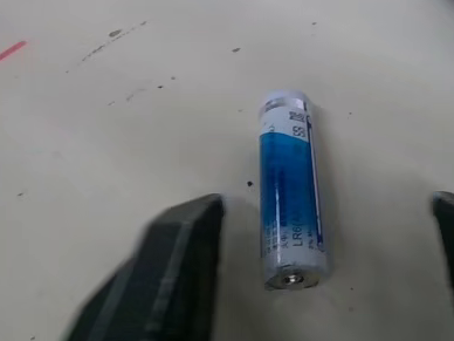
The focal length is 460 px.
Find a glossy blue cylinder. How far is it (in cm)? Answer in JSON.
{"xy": [291, 204], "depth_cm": 9.9}
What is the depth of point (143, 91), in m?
0.136
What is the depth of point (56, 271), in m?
0.102
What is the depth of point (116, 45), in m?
0.148
